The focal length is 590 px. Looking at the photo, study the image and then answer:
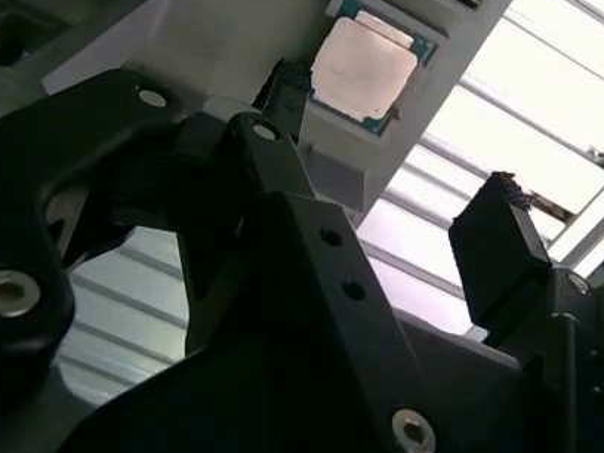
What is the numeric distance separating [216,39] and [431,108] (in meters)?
0.112

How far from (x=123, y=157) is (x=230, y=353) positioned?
0.132 ft

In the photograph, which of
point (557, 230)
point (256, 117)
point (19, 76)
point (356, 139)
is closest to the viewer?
point (256, 117)

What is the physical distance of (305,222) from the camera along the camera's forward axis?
87mm

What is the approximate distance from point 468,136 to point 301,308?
9.91 inches

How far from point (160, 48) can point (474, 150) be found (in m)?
0.171

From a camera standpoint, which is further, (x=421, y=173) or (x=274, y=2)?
(x=421, y=173)

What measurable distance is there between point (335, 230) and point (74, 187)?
1.50 inches

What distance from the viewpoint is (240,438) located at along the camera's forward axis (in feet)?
0.223

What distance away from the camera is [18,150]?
0.083m

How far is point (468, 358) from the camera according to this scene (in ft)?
0.293

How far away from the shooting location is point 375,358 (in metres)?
0.070

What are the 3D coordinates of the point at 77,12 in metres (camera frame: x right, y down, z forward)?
(-0.107, -0.103, 0.282)

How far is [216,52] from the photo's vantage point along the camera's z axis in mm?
286

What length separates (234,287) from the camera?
9.7 cm

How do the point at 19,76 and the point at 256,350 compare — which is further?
the point at 19,76

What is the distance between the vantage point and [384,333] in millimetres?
75

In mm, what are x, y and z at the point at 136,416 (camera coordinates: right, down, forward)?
(-17, 20, 65)

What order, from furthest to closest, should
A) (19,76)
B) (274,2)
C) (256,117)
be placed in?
(274,2) > (19,76) > (256,117)

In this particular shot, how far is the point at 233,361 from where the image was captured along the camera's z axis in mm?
76

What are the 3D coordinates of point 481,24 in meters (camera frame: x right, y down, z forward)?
(0.085, -0.095, 0.263)

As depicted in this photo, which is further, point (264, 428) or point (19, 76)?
point (19, 76)

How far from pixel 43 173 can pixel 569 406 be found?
0.259 feet
